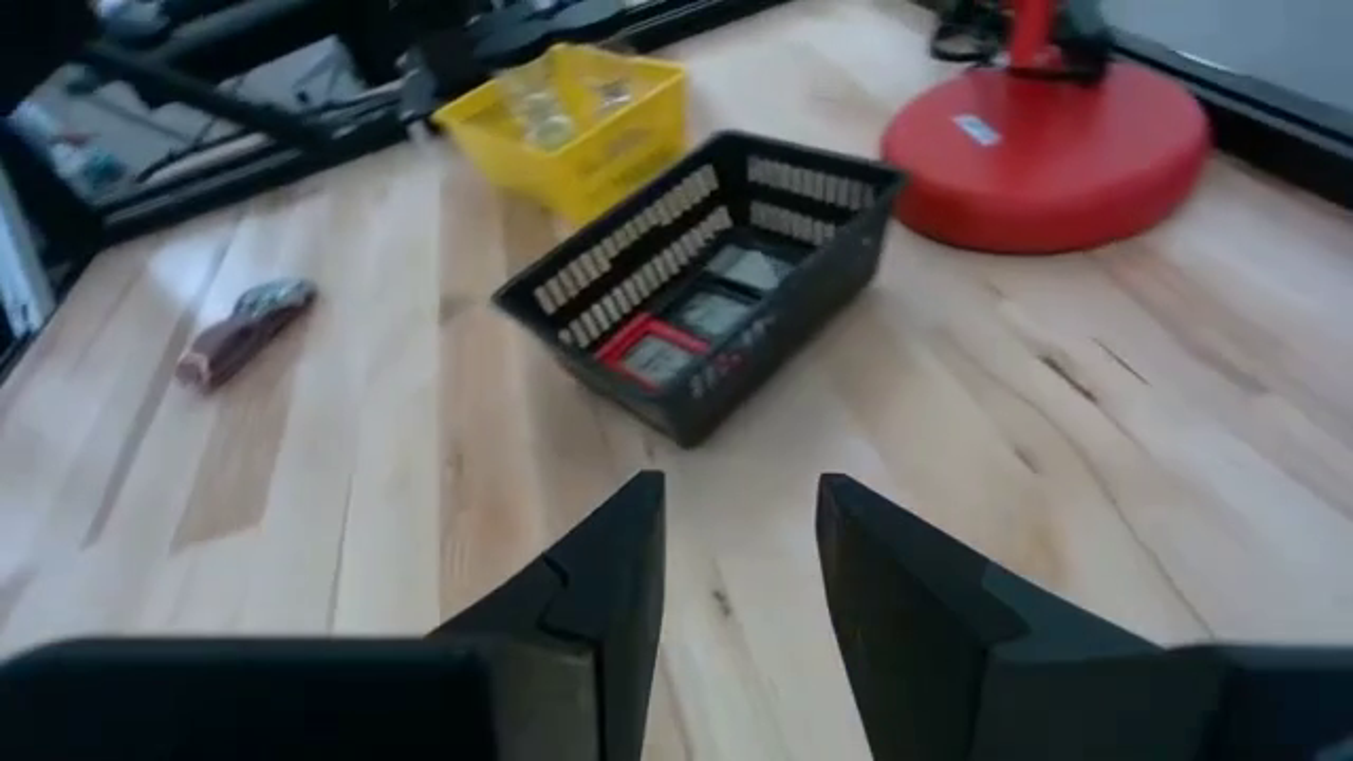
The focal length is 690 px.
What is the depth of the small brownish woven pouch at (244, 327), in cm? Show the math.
Physical size: about 8.8 cm
Edge pixels: (186, 381), (299, 278)
Size in the image = sqrt((299 - 186)^2 + (381 - 278)^2) = 153 px
Distance = focal length * physical size / size in the image = 690 * 8.8 / 153 = 39.7 cm
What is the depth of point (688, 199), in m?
0.35
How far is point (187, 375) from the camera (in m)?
0.40
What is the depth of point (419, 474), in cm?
31.2
